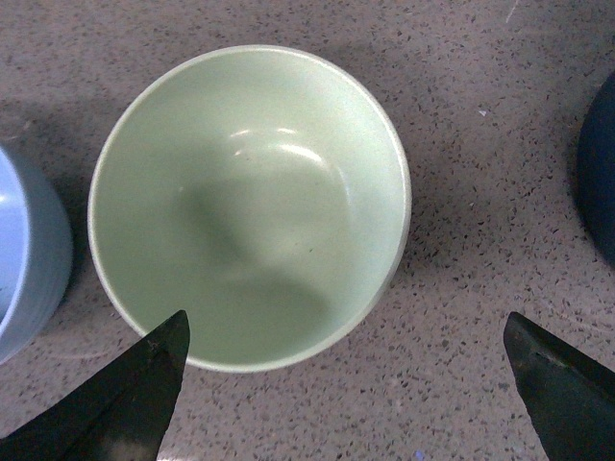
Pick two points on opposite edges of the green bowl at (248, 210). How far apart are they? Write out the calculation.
True size ≈ 12.8 cm
Opposite edges: (115, 126), (385, 288)
Size in the image = √((385 − 115)² + (288 − 126)²) = 315 px
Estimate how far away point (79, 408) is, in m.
0.06
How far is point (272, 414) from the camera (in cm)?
19.4
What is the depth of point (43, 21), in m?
0.24
